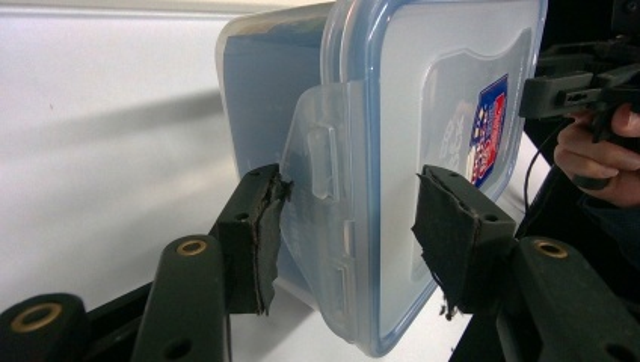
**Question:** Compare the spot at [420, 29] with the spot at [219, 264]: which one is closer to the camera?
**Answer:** The spot at [219, 264].

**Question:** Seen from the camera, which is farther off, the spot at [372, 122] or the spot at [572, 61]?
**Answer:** The spot at [572, 61].

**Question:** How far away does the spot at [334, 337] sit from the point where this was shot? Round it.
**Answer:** 0.18 m.

